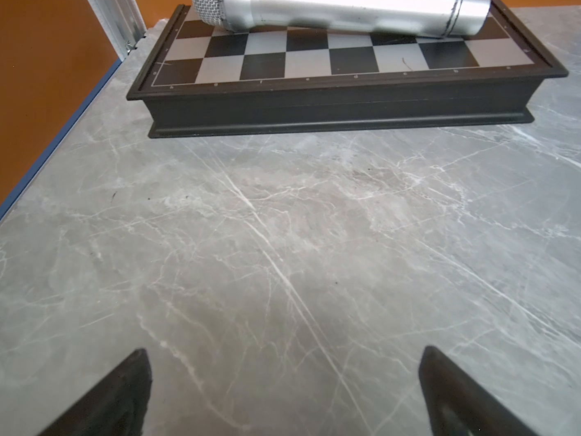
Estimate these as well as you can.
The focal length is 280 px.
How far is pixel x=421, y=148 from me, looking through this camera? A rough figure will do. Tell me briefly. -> It's about 21 cm away.
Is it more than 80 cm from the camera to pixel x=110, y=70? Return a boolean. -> false
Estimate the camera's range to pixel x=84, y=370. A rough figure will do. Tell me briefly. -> Looks like 15 cm.
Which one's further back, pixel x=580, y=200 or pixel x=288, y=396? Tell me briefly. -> That's pixel x=580, y=200.
